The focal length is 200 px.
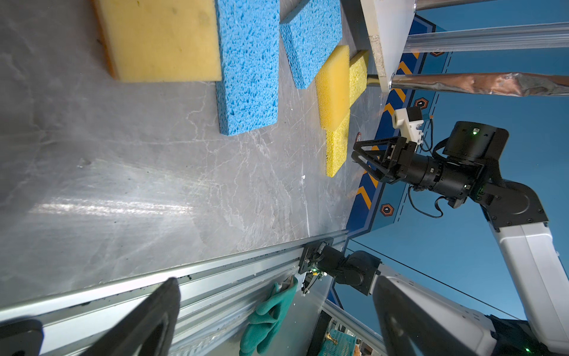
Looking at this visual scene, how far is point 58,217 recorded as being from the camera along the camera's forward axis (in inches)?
4.81

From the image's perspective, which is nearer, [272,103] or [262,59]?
[262,59]

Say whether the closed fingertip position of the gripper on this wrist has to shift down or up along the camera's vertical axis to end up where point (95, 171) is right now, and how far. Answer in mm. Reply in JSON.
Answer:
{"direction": "up", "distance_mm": 53}

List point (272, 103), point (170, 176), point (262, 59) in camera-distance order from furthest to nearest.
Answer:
point (272, 103) > point (262, 59) > point (170, 176)

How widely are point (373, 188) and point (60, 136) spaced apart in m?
0.847

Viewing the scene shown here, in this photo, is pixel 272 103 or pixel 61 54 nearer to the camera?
pixel 61 54

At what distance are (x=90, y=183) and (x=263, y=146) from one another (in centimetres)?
16.8

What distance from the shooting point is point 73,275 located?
0.446 feet

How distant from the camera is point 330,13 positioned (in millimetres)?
268

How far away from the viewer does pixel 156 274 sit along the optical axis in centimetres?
18.5

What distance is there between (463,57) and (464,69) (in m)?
0.044

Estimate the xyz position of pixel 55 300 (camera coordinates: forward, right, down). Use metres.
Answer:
(0.132, -0.147, 0.078)

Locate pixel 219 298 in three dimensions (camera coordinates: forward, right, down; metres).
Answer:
(0.270, -0.079, 0.157)

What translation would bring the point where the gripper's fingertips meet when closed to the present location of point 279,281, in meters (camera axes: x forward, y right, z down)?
(0.304, 0.005, 0.148)

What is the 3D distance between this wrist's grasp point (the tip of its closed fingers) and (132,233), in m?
0.132

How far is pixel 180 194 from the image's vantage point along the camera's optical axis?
18.2 centimetres

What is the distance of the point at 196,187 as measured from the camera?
0.635 ft

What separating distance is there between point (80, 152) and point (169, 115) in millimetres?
59

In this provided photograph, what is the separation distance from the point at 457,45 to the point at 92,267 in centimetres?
106.7

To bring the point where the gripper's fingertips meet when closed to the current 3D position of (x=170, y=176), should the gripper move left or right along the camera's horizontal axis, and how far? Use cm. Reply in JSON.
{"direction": "left", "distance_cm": 9.1}

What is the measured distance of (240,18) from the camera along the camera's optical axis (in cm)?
16.8

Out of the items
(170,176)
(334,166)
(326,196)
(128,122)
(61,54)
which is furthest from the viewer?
(326,196)

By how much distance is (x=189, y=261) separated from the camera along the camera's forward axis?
0.211 meters

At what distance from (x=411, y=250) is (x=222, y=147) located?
0.771 metres

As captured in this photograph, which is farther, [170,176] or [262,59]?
[262,59]

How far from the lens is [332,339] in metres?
0.794

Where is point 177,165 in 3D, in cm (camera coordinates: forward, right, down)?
(17.3, -8.6, -0.7)
